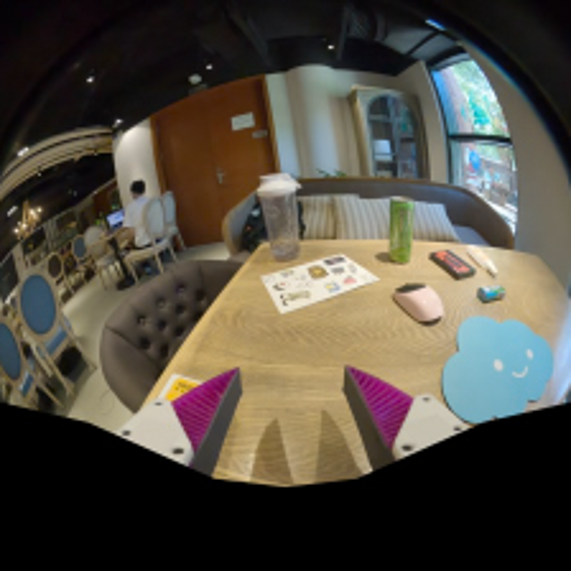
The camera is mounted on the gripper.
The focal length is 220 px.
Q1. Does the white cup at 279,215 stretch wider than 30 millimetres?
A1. yes

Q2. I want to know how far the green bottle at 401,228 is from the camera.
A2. 43.8 centimetres

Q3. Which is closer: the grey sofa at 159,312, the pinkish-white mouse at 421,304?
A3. the pinkish-white mouse

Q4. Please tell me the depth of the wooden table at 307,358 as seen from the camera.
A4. 29.3 centimetres

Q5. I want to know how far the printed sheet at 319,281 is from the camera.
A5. 46.0 centimetres

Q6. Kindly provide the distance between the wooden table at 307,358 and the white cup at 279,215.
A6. 33.9 centimetres

